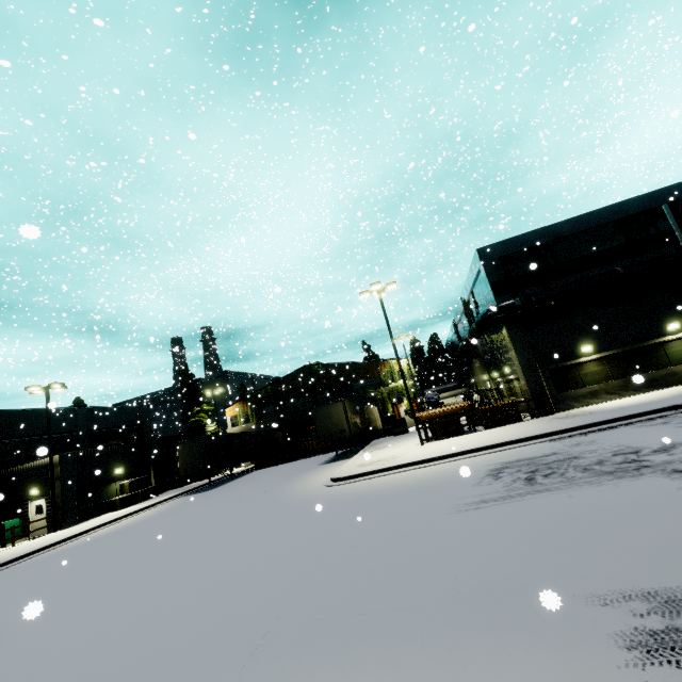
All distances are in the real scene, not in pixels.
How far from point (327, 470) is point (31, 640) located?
15245 mm

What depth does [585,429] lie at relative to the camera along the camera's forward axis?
13742 millimetres

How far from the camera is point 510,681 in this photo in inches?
133

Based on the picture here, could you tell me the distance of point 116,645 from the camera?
6133 mm

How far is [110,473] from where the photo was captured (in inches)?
1073

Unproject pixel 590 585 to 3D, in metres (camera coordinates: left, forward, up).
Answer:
(-3.30, 4.51, -3.23)

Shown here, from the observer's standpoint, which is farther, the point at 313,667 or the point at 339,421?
the point at 339,421

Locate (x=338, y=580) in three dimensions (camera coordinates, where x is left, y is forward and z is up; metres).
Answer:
(0.05, 6.47, -4.54)

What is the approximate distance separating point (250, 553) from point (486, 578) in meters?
6.49

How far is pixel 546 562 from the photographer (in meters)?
5.31

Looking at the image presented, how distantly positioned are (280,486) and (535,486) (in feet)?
47.5

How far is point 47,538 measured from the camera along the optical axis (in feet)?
67.3

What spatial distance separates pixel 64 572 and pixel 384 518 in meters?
12.1

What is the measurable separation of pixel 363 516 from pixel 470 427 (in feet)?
47.7

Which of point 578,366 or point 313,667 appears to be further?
point 578,366

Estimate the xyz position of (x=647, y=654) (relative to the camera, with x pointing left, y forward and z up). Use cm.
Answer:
(-298, 332, -305)

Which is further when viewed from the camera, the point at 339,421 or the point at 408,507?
the point at 339,421

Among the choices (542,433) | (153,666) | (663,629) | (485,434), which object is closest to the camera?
(663,629)

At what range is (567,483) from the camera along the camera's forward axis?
27.9 ft

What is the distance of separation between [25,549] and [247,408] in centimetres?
2570

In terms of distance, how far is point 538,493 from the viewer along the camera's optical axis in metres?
8.29

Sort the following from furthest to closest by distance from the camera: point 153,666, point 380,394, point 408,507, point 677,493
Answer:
1. point 380,394
2. point 408,507
3. point 677,493
4. point 153,666

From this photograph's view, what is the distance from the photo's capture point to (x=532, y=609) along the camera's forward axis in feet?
14.2
